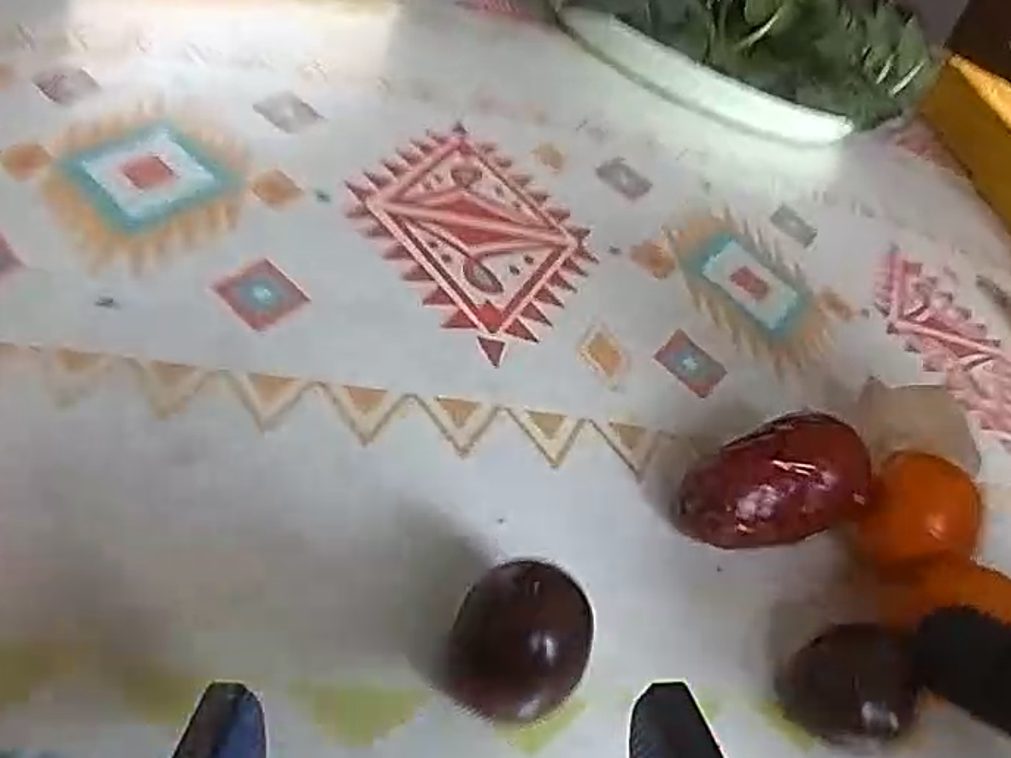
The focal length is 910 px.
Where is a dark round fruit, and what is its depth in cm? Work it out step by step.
Position in the image: (520, 641)
Opposite edges: (483, 717), (557, 567)
Size in pixels = sqrt((557 - 483)^2 + (717 - 567)^2) = 167 px
True size: about 2.8 cm
Depth = focal length * true size / size in pixels = 910 * 2.8 / 167 = 15.3 cm
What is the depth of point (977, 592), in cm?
17.5
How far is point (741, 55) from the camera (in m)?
0.341
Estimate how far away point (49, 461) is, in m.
0.163
